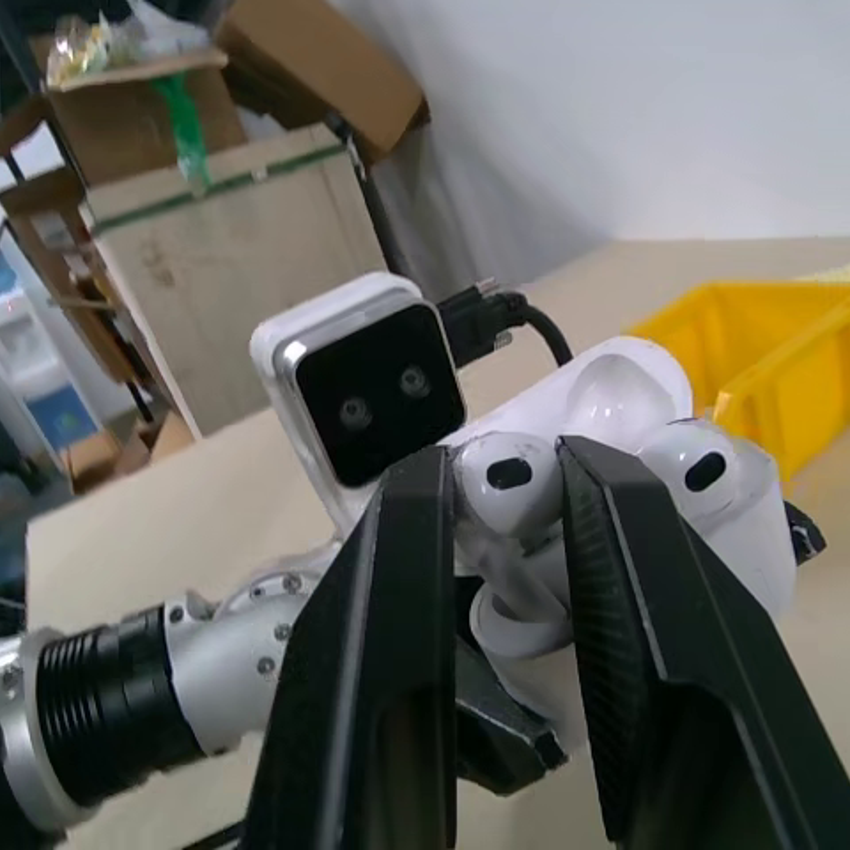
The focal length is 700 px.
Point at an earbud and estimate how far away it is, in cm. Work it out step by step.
Pixel: (687, 452)
Endpoints: (667, 425), (726, 504)
Size in pixels = sqrt((726 - 667)**2 + (504 - 425)**2) = 99 px
Physical size ~ 1.5 cm
Distance from the camera = focal length * physical size / size in pixels = 700 * 1.5 / 99 = 10.6 cm
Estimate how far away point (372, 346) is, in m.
0.186
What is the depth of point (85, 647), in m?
0.229
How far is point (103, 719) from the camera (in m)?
0.216
